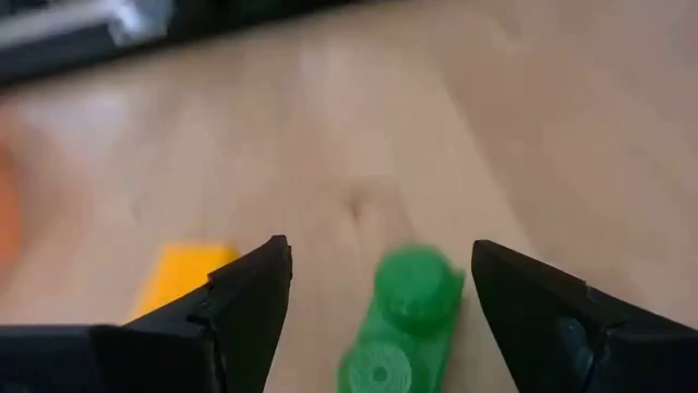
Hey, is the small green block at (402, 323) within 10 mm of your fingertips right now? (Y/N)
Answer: N
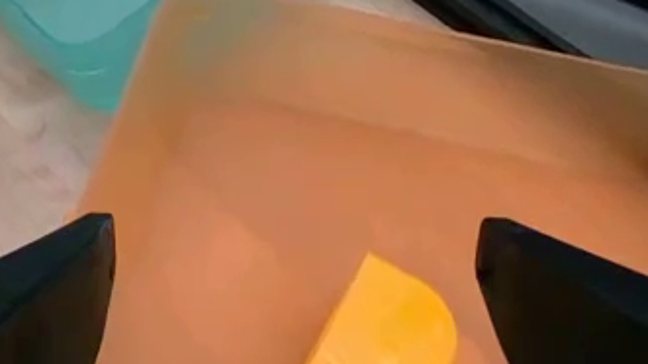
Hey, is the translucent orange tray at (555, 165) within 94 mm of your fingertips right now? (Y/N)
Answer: N
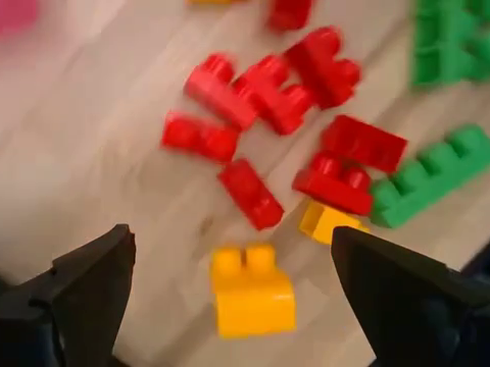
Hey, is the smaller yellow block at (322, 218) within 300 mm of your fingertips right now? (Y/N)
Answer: Y
